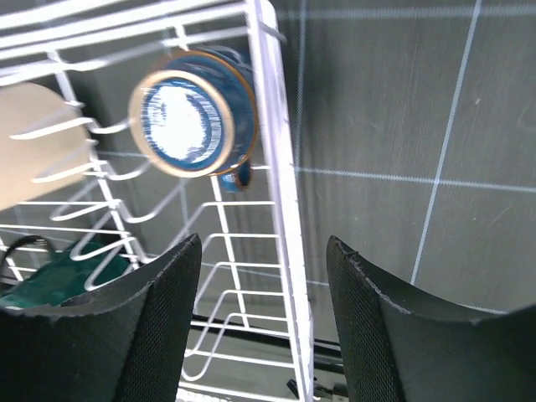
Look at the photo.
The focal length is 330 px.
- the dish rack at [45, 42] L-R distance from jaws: left: 18.4 centimetres
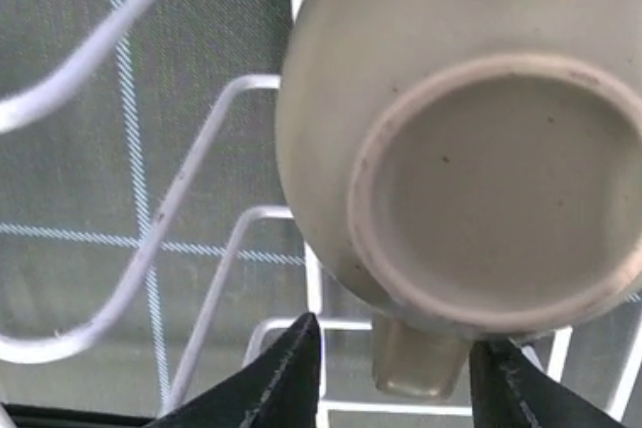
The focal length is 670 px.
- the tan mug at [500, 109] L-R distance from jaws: right: 1.4 centimetres
